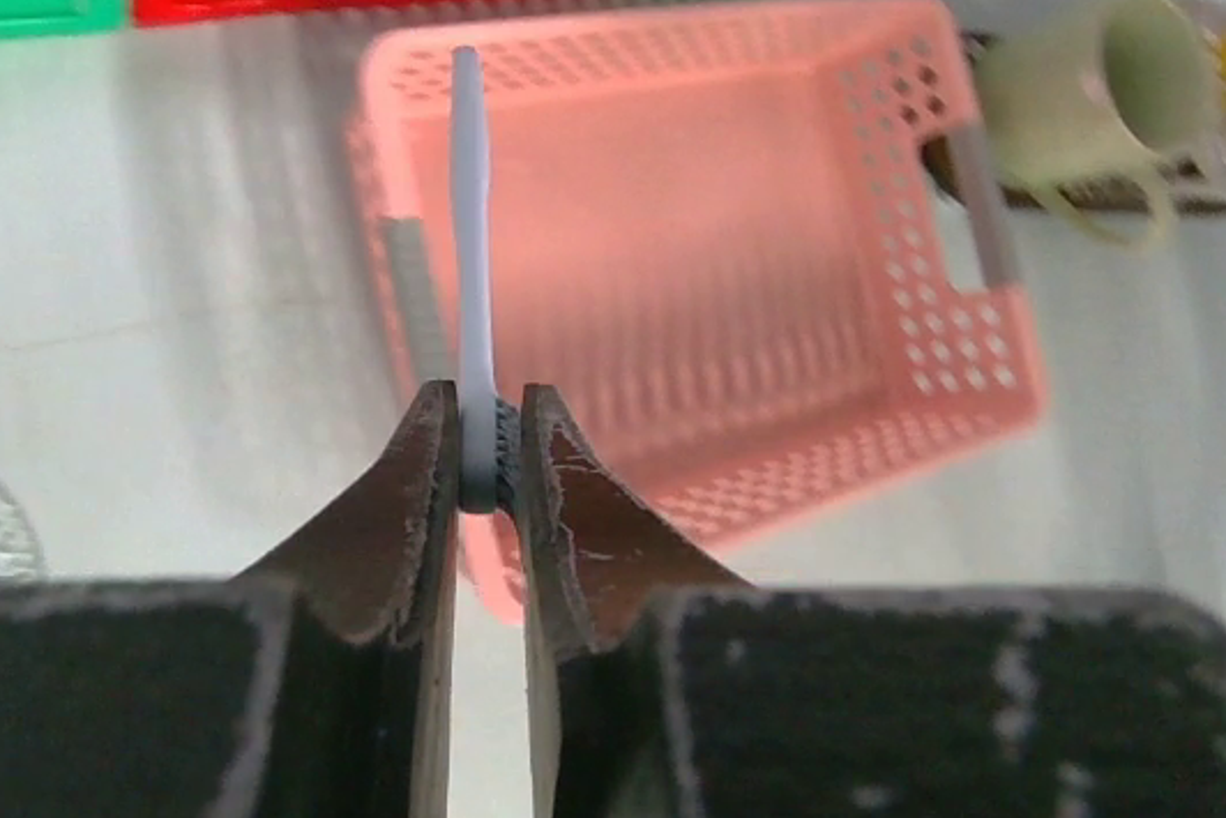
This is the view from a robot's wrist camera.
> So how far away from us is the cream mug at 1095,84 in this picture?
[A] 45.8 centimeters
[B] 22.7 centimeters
[A]
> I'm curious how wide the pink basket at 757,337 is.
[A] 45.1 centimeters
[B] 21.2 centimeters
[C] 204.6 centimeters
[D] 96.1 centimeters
[B]
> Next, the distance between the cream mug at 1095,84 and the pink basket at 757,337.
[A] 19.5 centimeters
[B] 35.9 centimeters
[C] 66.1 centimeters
[A]
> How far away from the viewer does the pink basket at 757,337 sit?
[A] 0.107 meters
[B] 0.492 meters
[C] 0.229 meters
[B]
